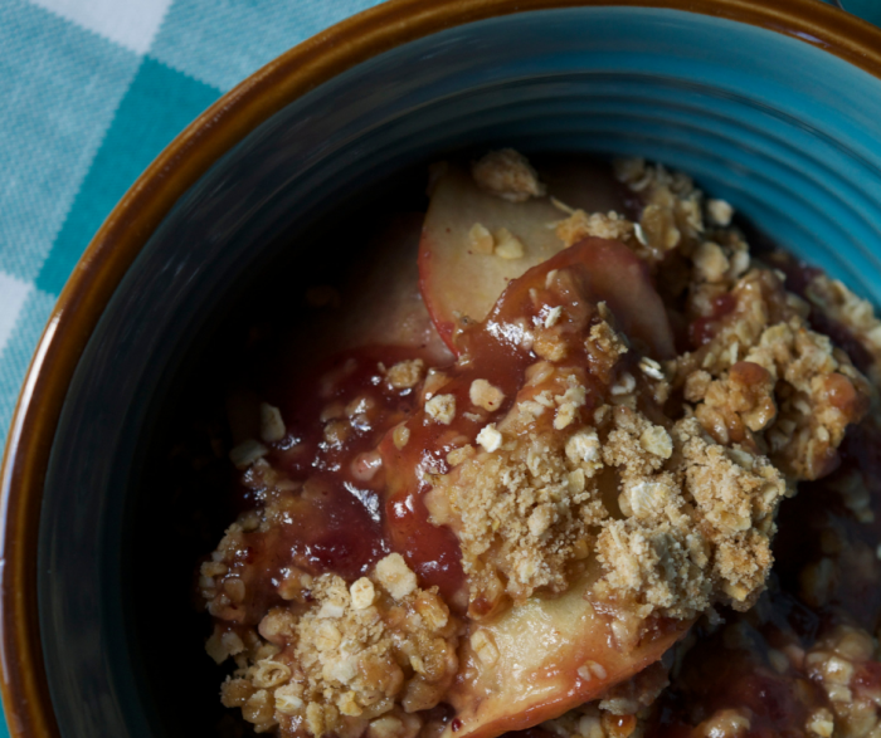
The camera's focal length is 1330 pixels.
the apple slice with red skin located at column 525, row 220 camera depth - 17.9 centimeters
the streusel crumb located at column 507, row 176 observed depth - 17.7 centimeters
